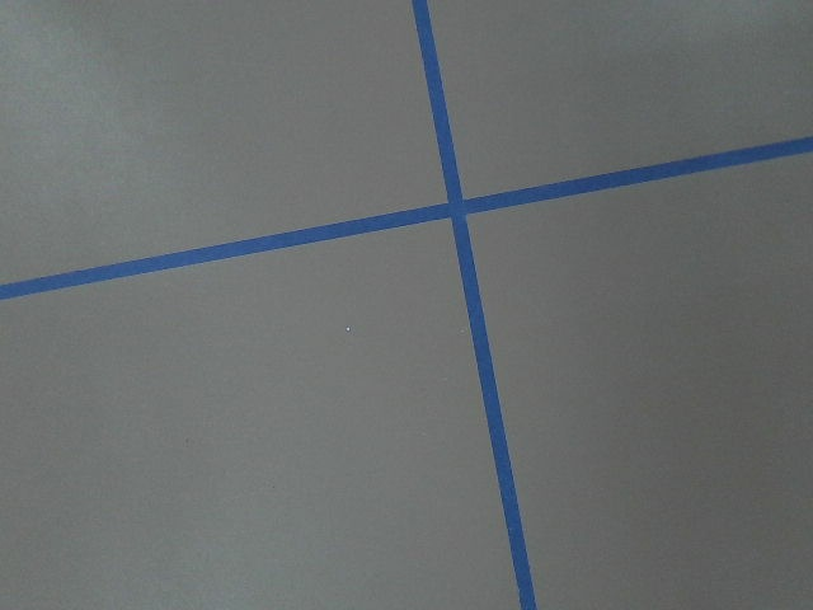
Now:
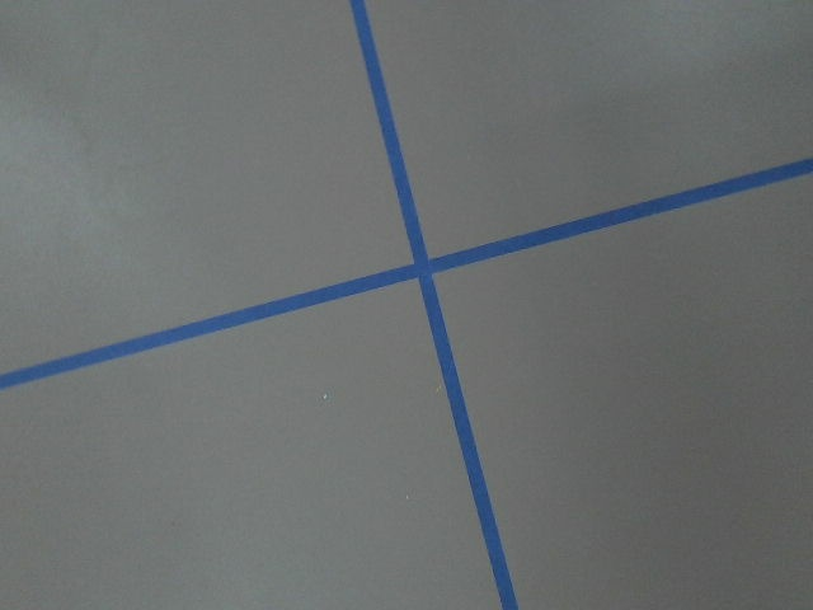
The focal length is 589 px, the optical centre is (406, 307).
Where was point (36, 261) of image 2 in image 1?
[59, 171]
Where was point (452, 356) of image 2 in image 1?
[480, 299]
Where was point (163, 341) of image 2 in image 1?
[186, 262]
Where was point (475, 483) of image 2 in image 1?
[493, 426]
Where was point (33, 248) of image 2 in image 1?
[57, 157]
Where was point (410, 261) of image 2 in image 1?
[445, 200]
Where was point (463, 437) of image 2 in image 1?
[484, 380]
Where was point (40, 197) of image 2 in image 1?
[67, 105]
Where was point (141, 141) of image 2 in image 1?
[175, 55]
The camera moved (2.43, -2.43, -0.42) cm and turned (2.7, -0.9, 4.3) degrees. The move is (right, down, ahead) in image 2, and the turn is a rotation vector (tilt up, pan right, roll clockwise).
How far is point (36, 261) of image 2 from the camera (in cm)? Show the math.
Match in image 1: (59, 171)
Lens distortion: small
Corrected for the turn = (59, 171) rotated by (-2.7, 0.9, -4.3) degrees = (66, 226)
Shift in y = 226 - 261 = -35 px
Pixels from centre = 226 - 307 = -81 px
Depth = (focal length * move down - pixels from centre * move ahead) / shift = (589 * (-2.43) - (-81) * (-0.42)) / (-35) = (-1431.27 - 34.02) / (-35) = -1465.29 / (-35) = 41.9 cm
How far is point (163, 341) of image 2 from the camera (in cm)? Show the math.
Match in image 1: (186, 262)
Lens distortion: small
Corrected for the turn = (186, 262) rotated by (-2.7, 0.9, -4.3) degrees = (195, 306)
Shift in y = 306 - 341 = -35 px
Pixels from centre = 306 - 307 = -1 px
Depth = (focal length * move down - pixels from centre * move ahead) / shift = (589 * (-2.43) - (-1) * (-0.42)) / (-35) = (-1431.27 - 0.42) / (-35) = -1431.69 / (-35) = 40.9 cm
